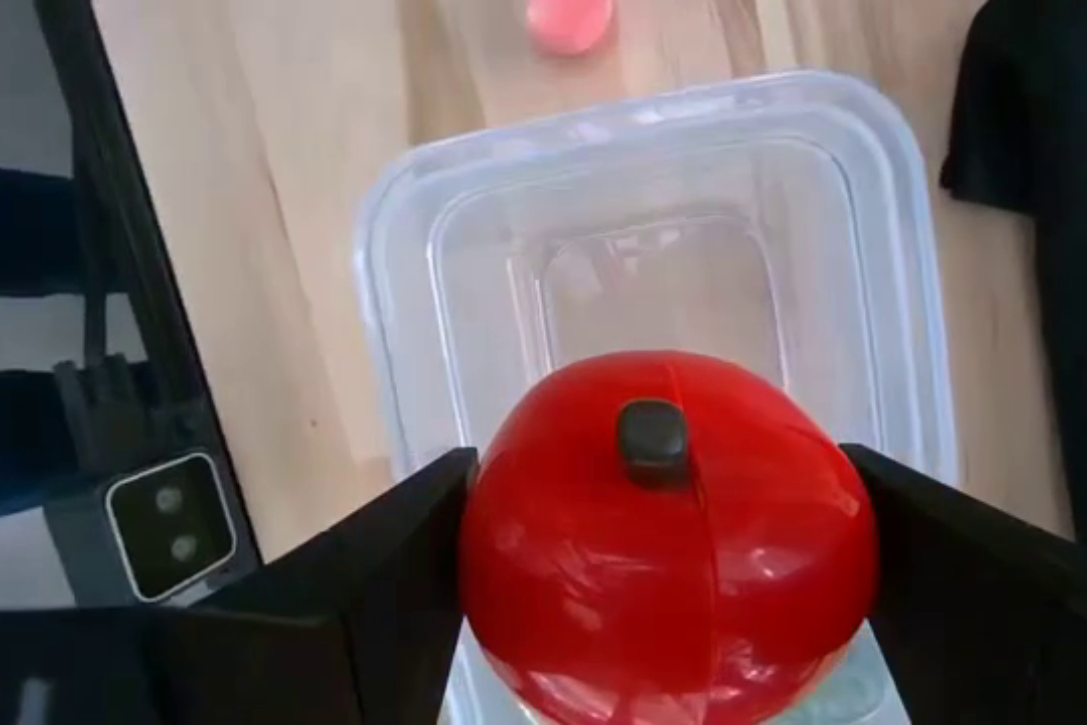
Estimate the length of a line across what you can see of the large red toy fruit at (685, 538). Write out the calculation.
Real size ~ 5.2 cm
Opposite edges: (461, 538), (874, 538)
Size in the image = 874 - 461 = 413 px
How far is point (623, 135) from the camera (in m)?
0.136
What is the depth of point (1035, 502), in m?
0.214
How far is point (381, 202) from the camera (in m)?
0.145
